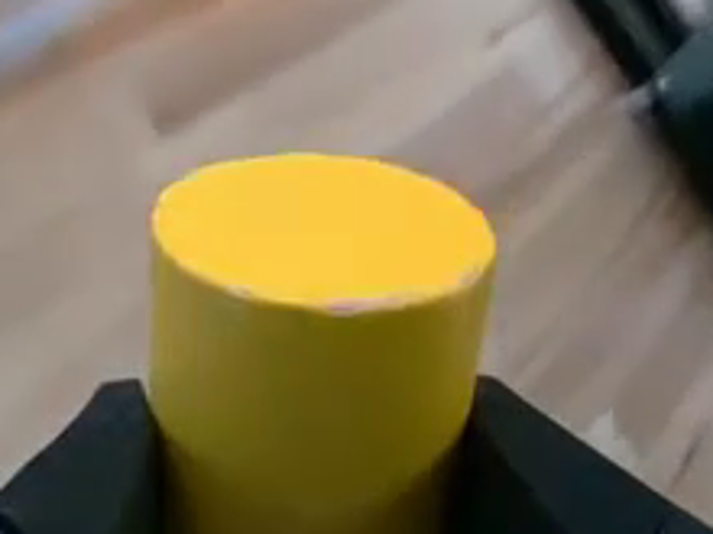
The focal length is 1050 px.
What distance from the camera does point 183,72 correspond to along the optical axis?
43.5 cm

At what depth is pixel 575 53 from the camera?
24.79 inches

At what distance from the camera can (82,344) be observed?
1.178 feet

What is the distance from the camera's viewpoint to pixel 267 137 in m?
0.452

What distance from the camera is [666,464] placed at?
542 mm

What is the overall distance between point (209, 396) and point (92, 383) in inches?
11.08

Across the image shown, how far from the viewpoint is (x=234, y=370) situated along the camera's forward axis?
8.6cm

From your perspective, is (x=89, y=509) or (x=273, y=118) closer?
(x=89, y=509)

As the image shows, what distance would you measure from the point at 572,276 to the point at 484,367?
9.1cm

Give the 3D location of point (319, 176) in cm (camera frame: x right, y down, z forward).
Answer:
(-0.4, -0.9, 10.6)

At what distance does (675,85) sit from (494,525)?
59.5cm

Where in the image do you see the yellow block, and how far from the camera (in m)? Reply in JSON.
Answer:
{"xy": [319, 457], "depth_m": 0.089}

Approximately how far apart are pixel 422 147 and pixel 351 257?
1.403 feet

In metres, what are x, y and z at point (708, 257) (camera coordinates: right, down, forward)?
(0.198, -0.006, 0.638)

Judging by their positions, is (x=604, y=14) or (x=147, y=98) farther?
(x=604, y=14)

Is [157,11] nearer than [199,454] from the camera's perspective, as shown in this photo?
No

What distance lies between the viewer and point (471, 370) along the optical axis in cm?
9.6

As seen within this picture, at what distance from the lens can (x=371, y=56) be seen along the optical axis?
1.691 feet
